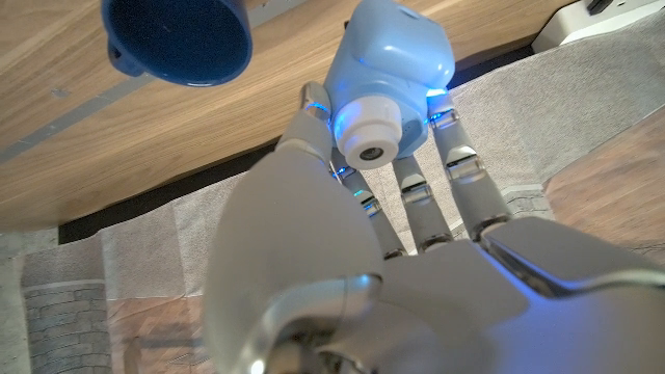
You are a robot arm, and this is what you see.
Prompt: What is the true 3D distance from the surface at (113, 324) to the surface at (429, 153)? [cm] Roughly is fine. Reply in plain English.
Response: The distance separating the surface at (113, 324) and the surface at (429, 153) is roughly 76 cm.

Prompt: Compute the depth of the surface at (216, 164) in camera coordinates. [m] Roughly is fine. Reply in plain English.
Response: The camera is separated from the surface at (216, 164) by 0.56 m.

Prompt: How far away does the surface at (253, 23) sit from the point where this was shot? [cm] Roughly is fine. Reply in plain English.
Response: The distance from the camera to the surface at (253, 23) is 26 cm.

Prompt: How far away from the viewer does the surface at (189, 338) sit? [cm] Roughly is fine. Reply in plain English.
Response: From the lens, the surface at (189, 338) is about 47 cm away.

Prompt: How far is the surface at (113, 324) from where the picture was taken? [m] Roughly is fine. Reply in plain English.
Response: From the lens, the surface at (113, 324) is about 0.53 m away.

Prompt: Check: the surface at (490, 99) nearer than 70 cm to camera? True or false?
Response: True

